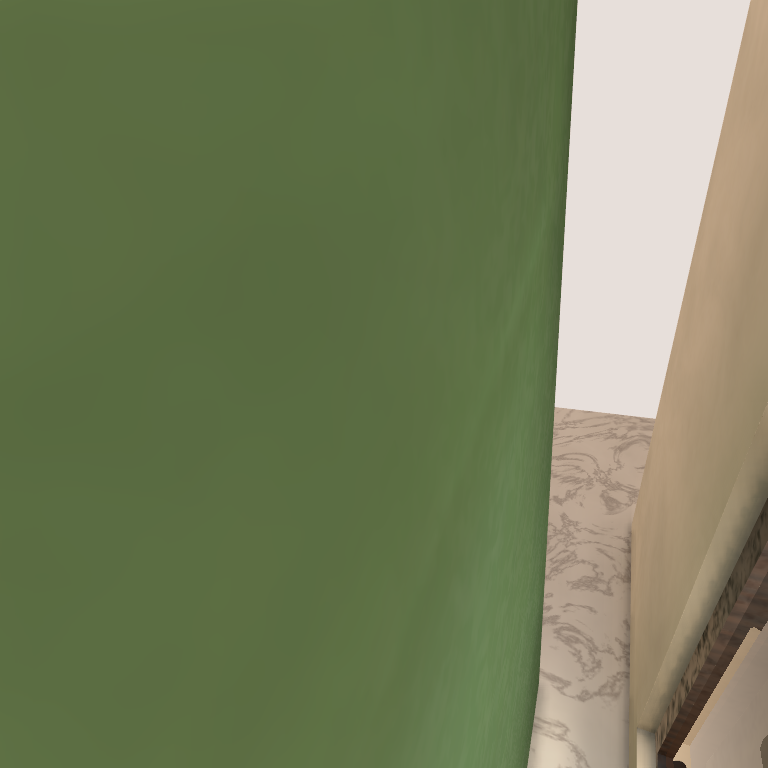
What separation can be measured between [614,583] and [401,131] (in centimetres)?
228.9

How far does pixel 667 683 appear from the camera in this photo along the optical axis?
1.25 m

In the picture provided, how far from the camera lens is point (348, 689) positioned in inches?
6.28

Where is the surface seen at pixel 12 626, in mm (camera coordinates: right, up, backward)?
(-47, -31, -60)

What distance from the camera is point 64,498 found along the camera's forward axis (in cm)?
6.5

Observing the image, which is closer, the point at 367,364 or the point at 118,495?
the point at 118,495

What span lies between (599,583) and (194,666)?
229.2cm

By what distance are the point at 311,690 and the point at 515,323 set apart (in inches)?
12.86

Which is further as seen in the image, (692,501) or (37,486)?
(692,501)

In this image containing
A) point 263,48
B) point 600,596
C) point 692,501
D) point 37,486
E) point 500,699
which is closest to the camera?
point 37,486

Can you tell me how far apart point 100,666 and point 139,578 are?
13 millimetres

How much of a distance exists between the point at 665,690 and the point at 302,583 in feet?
5.21

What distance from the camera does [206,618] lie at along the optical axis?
0.09m

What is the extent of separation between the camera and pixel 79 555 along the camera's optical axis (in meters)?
0.07

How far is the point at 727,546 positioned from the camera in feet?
2.92

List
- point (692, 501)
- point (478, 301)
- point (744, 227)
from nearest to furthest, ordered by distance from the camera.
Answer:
1. point (478, 301)
2. point (744, 227)
3. point (692, 501)

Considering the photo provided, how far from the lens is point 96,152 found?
0.06m

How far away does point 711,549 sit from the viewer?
909mm

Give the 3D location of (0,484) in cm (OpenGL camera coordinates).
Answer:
(-4.6, -1.2, -5.7)

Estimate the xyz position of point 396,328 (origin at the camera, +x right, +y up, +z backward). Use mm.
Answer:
(4, 19, -165)

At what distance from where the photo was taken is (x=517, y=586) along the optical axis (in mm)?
649

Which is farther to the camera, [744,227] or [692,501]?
[692,501]

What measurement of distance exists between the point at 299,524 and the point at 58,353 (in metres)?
0.07
